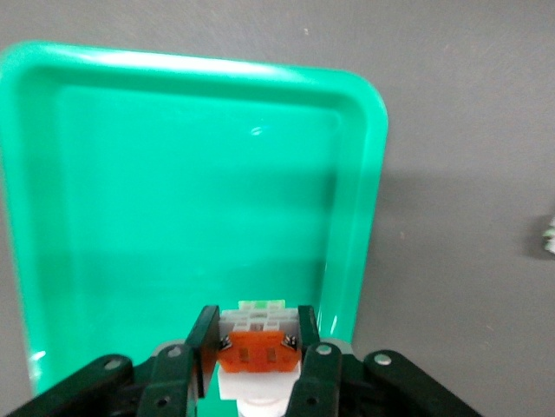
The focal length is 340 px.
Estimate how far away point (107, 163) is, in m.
0.259
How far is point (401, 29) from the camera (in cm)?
23.9
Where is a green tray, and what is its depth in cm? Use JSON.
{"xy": [176, 184], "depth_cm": 26.5}
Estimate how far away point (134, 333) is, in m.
0.303
